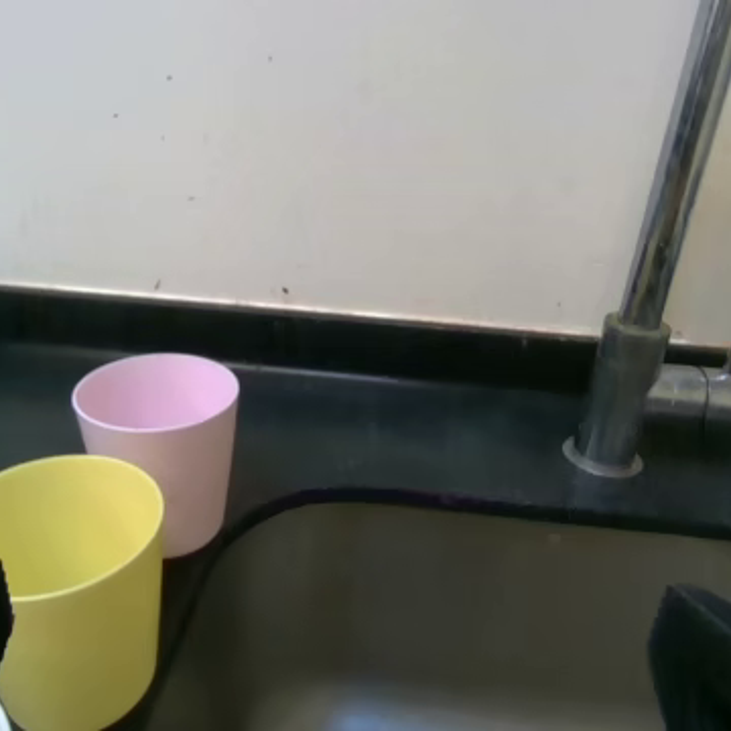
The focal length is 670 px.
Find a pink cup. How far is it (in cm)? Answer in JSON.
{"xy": [155, 405], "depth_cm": 33.3}
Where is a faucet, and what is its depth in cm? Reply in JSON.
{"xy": [642, 386], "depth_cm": 37.9}
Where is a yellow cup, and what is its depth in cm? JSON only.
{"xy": [59, 516], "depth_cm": 26.0}
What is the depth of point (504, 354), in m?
0.482
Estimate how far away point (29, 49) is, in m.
0.442
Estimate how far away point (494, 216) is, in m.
0.456
